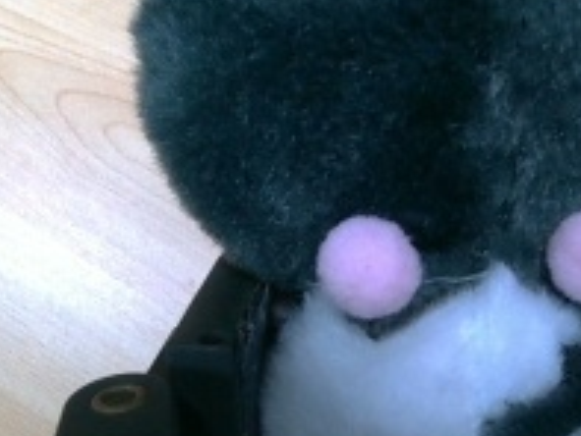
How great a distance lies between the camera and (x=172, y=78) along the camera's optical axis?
2.87 inches

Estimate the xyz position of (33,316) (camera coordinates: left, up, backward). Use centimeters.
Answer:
(9.6, -3.8, -25.3)

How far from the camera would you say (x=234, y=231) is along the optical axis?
2.93 inches

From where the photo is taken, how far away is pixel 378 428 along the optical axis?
0.222 ft

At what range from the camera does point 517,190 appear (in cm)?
6.2

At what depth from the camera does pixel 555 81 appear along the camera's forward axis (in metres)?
0.061

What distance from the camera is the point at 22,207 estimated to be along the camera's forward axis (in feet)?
0.834

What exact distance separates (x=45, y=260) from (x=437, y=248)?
21.7 centimetres

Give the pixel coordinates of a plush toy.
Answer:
[420, 104]

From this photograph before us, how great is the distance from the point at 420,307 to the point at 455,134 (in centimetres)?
1.8

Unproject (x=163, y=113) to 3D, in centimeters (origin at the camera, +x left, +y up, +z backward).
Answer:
(1.4, 1.2, -7.5)

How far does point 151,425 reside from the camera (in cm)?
6.7

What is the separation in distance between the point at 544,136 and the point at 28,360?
9.32 inches

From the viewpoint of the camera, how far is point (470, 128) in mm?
61

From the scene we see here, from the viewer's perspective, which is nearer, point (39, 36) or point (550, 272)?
point (550, 272)
